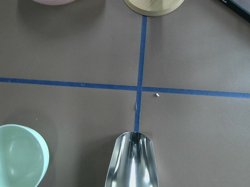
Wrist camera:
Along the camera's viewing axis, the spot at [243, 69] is 36.3 centimeters out.
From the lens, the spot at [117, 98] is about 37.8 centimeters away.
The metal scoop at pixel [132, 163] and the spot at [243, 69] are 28.9 centimeters apart.
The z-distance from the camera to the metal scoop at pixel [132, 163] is 34.1 centimeters.
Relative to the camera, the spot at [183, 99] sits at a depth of 36.7 centimeters.
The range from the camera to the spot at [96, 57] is 38.8 centimeters.
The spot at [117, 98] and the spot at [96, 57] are 9.9 centimeters apart.
